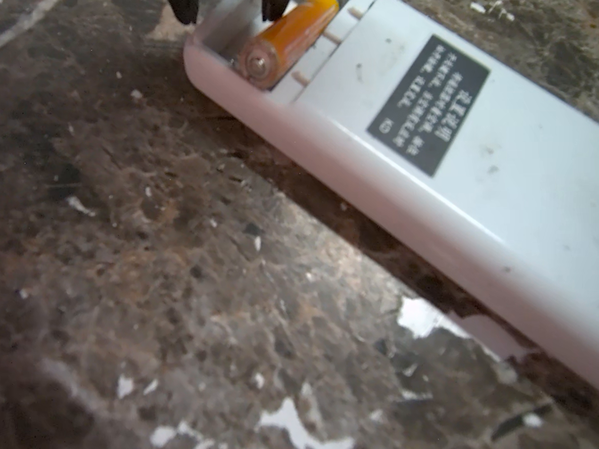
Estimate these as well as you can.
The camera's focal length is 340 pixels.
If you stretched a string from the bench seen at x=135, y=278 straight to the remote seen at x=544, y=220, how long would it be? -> 9.1 cm
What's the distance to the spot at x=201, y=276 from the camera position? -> 8.0 cm
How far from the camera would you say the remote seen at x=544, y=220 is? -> 8.5 cm
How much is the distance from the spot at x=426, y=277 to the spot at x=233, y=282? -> 4.9 cm
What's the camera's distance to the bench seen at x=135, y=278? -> 7.6 cm
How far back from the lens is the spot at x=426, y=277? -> 9.5 cm
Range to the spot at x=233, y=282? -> 8.2 cm
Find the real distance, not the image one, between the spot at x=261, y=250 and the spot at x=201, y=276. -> 1.6 cm
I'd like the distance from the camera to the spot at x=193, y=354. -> 7.5 cm
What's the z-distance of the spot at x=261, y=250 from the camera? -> 8.6 cm
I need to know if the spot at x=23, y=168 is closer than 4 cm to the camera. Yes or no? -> no
